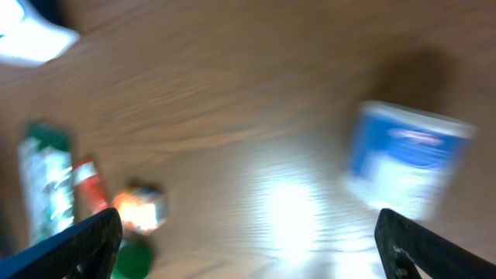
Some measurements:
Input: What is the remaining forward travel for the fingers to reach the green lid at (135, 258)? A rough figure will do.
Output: Roughly 226 mm.
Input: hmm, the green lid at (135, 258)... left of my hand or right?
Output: Left, I think.
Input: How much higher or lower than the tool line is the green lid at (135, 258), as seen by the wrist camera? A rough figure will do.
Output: I'd say 288 mm down.
